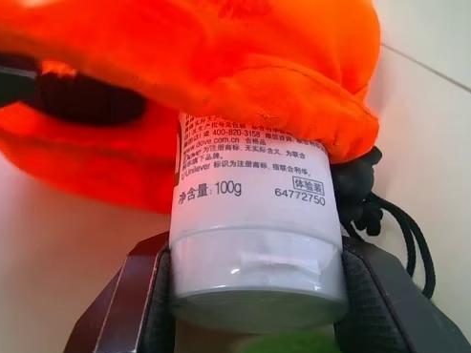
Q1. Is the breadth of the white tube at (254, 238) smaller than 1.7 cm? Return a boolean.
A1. false

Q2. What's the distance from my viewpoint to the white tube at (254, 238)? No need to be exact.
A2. 7 cm

